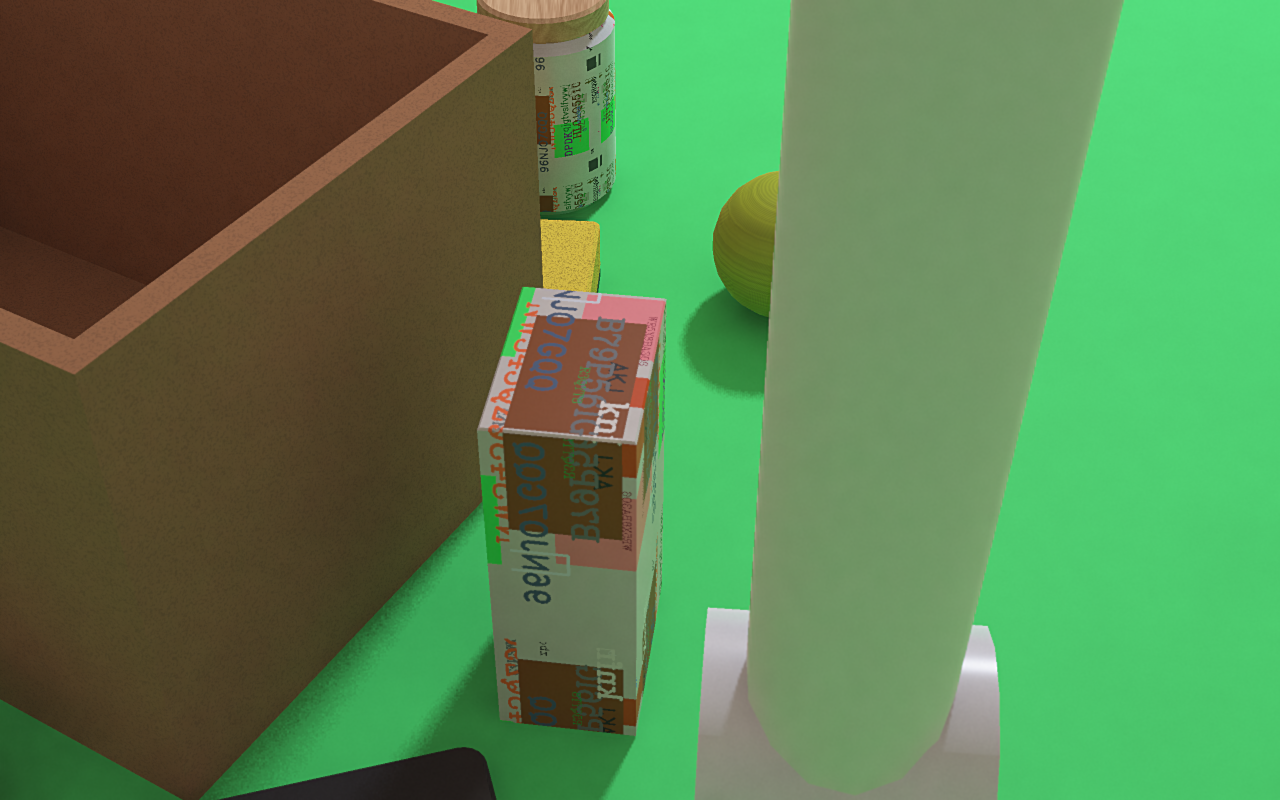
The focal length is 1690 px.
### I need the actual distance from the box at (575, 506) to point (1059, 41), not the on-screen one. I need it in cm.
About 34.9 centimetres

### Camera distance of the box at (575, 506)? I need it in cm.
About 61.3 centimetres

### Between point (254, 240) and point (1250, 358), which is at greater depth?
Point (1250, 358)

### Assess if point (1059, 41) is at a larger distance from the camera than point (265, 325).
No

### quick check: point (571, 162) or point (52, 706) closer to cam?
Point (52, 706)

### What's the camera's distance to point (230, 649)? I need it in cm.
About 65.3 centimetres

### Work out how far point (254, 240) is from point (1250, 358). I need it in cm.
About 54.5 centimetres

